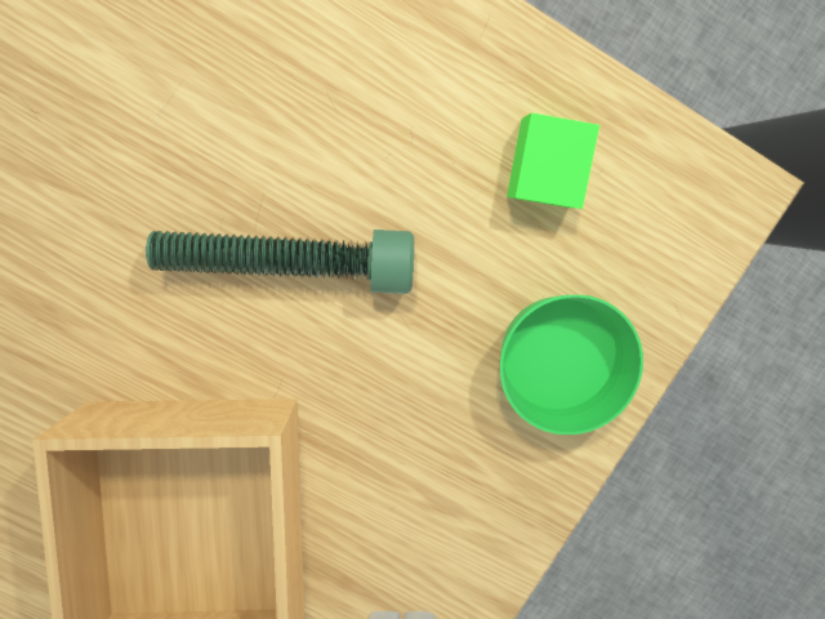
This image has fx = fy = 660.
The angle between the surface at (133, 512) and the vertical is 90 deg.
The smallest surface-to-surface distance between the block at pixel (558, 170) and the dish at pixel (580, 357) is 1.6 inches.
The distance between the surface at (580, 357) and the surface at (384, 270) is 4.6 inches.
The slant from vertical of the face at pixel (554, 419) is 11 deg.
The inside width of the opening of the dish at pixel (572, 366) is 2.7 inches.
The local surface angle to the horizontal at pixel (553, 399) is 0 deg.
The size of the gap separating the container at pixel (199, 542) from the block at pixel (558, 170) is 6.0 inches.
